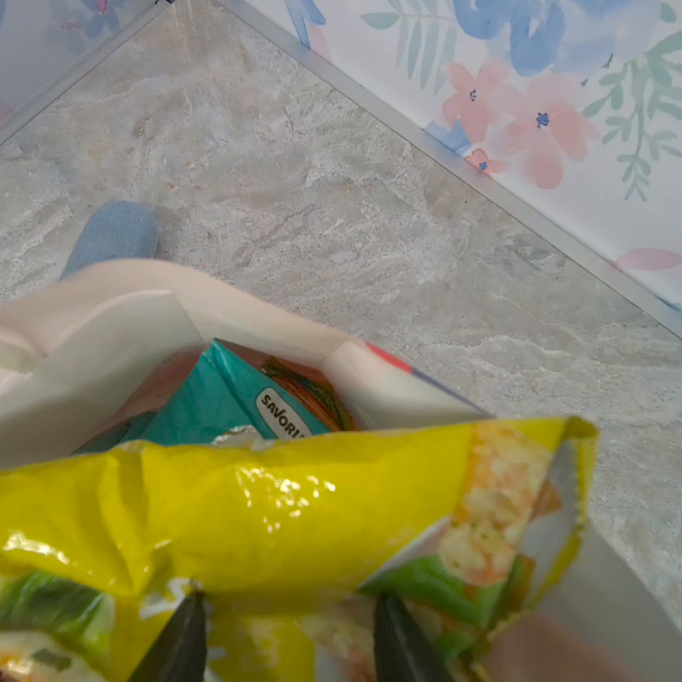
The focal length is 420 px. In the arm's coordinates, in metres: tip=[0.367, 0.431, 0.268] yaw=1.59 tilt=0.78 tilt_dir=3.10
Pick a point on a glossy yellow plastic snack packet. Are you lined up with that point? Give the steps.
Glossy yellow plastic snack packet: at (242, 517)
Where the gripper would land, going straight down: (286, 620)
Offset right in the picture ≈ -0.010 m
Offset up in the picture ≈ 0.020 m
Picture right, in the arm's axes = (cos(yaw), sin(yaw)) = (cos(1.59), sin(1.59)) = (-0.019, 1.000)
Picture up, in the arm's axes = (-sin(yaw), cos(yaw)) = (-1.000, -0.019)
Move = offset right * picture right + offset up * picture up = -0.010 * (-0.019, 1.000) + 0.020 * (-1.000, -0.019) = (-0.020, -0.010) m
Goal = tip + move = (0.367, 0.431) + (-0.020, -0.010) = (0.347, 0.421) m
Length of the move = sqrt((-0.020)^2 + (-0.010)^2) = 0.022 m
Lined up (within 0.02 m)? 0.022 >= 0.02, so no
